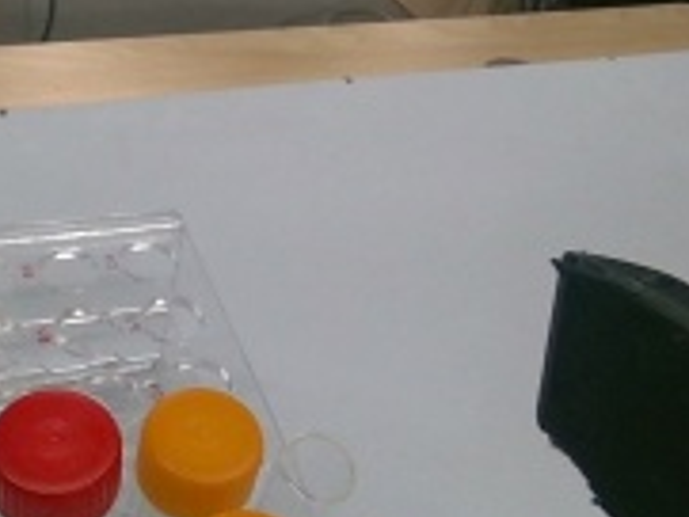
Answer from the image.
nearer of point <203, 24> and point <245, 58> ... Point <245, 58>
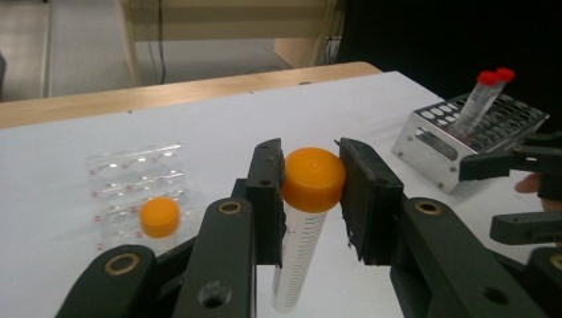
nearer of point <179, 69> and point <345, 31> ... Point <345, 31>
